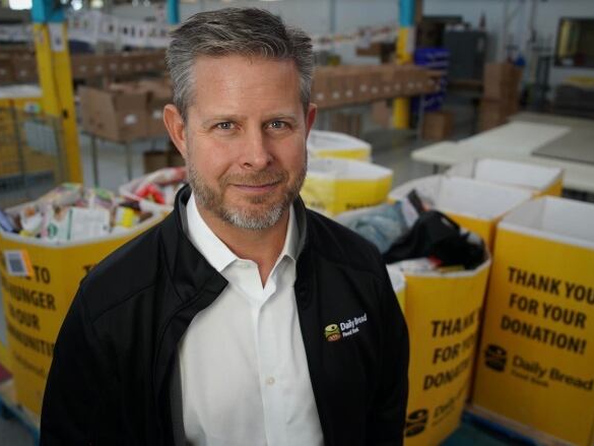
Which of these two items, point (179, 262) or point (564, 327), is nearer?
point (179, 262)

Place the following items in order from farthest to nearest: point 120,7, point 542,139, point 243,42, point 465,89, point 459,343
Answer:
point 120,7, point 465,89, point 542,139, point 459,343, point 243,42

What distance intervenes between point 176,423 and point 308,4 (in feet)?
55.6

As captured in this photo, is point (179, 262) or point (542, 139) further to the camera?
point (542, 139)

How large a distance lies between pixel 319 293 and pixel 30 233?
170cm

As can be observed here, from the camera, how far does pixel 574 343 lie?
234cm

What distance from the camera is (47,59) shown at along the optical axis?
16.3 ft

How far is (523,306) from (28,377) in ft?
7.54

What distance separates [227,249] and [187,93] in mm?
349

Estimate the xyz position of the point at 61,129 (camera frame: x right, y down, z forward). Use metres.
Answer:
(-2.05, -0.81, 4.73)

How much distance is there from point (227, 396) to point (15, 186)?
607 cm

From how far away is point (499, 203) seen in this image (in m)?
2.96

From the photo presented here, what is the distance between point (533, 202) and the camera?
2.70m

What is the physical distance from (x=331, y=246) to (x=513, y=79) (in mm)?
9736

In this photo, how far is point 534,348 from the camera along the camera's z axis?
8.06 feet

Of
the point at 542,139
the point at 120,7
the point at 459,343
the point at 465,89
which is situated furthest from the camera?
the point at 120,7

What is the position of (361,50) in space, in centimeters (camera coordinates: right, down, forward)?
(165, -436, 1368)

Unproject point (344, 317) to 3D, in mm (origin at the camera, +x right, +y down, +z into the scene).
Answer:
(115, 226, 1298)

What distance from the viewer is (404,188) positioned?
9.96 feet

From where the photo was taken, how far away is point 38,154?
20.1 feet

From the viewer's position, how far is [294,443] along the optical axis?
50.5 inches

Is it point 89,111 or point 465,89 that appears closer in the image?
point 89,111

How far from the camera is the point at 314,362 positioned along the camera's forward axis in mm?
1246
